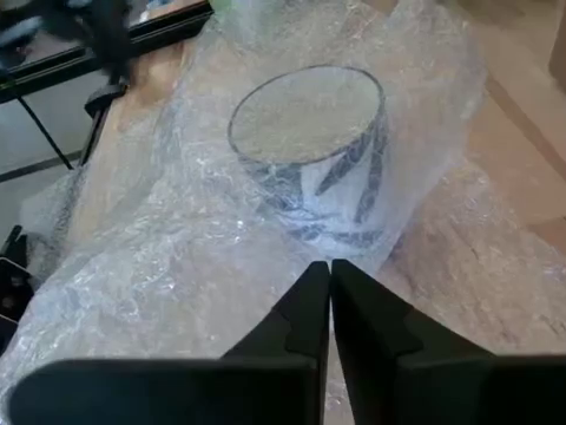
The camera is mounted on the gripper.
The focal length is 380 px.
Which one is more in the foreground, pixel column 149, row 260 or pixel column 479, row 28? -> pixel column 149, row 260
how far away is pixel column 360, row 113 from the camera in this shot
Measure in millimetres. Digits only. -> 187
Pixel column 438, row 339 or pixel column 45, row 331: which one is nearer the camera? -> pixel column 438, row 339
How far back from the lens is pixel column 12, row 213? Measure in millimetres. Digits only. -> 1779
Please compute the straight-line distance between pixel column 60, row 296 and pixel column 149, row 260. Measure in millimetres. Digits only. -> 75
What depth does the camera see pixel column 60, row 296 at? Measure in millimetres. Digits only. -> 308
